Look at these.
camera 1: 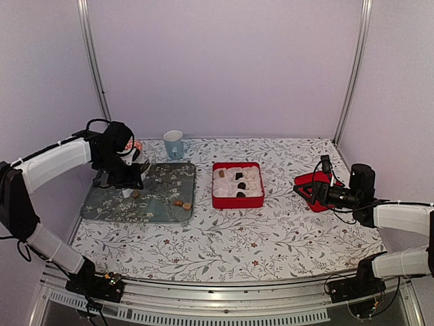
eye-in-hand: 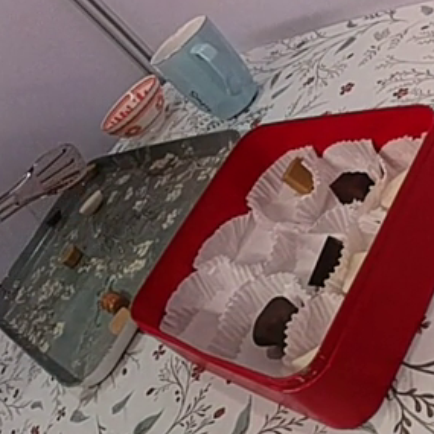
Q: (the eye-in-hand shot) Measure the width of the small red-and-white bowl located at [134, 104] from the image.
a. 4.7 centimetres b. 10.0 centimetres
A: b
